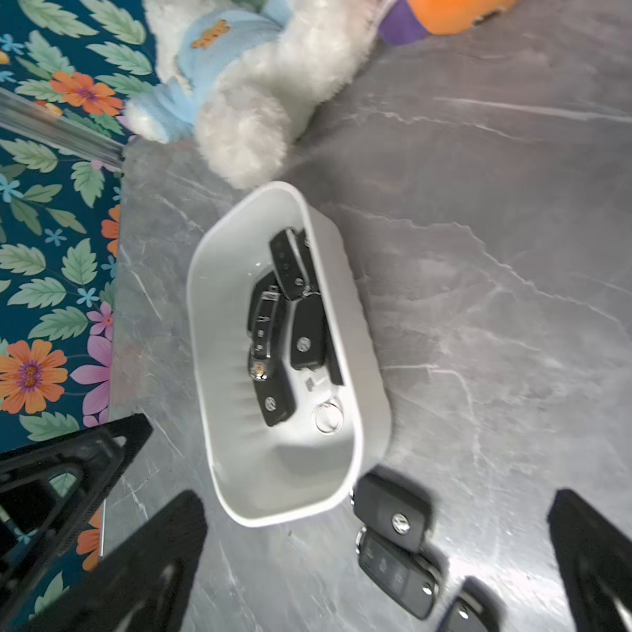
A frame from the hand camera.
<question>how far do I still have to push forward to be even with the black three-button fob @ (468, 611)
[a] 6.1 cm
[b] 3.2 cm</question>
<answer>[a] 6.1 cm</answer>
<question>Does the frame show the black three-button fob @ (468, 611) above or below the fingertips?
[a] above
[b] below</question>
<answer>[b] below</answer>
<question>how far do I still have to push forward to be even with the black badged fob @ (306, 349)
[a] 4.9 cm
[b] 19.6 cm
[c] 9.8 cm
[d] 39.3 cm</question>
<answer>[b] 19.6 cm</answer>
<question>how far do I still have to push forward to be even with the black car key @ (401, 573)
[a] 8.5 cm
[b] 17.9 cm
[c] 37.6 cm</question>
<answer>[a] 8.5 cm</answer>
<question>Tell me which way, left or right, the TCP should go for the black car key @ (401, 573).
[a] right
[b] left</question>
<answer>[a] right</answer>
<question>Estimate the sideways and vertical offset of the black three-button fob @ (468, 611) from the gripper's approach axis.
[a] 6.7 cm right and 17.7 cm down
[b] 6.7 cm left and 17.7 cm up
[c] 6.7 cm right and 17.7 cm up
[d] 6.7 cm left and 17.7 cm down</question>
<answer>[a] 6.7 cm right and 17.7 cm down</answer>
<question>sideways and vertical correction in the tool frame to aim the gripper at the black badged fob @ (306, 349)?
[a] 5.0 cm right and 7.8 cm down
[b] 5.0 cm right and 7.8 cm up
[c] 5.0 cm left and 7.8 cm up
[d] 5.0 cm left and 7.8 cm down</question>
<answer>[d] 5.0 cm left and 7.8 cm down</answer>
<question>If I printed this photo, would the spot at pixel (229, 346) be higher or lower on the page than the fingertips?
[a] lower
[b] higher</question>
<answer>[b] higher</answer>
